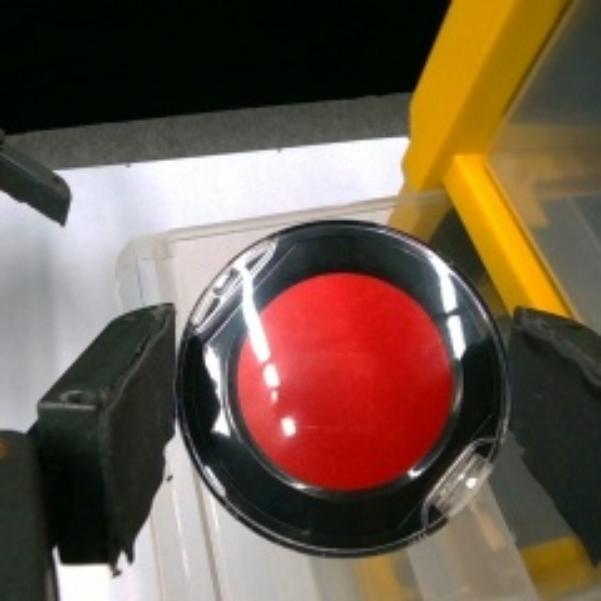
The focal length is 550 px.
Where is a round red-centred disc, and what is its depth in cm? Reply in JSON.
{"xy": [344, 379], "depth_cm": 8.4}
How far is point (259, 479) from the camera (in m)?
0.08
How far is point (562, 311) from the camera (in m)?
0.14
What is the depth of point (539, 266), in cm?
14.8
